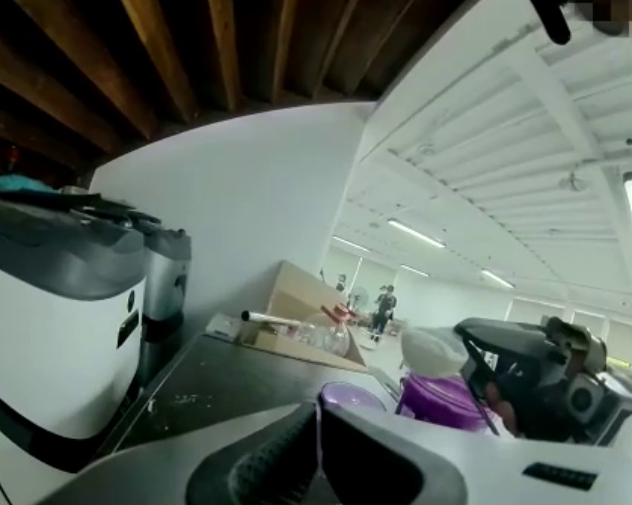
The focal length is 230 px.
The camera depth at the point at (309, 89) is 1.42 metres.
The estimated depth of the tub at (448, 400) from the camera is 0.25 metres.
The range from the camera to the point at (469, 243) is 3.79 metres.
Of the point at (435, 296) and the point at (196, 136), the shallower in depth is the point at (196, 136).
The estimated depth of the point at (287, 397) from the camera is 0.41 metres.
The point at (279, 275) appears at a camera distance of 1.47 metres.
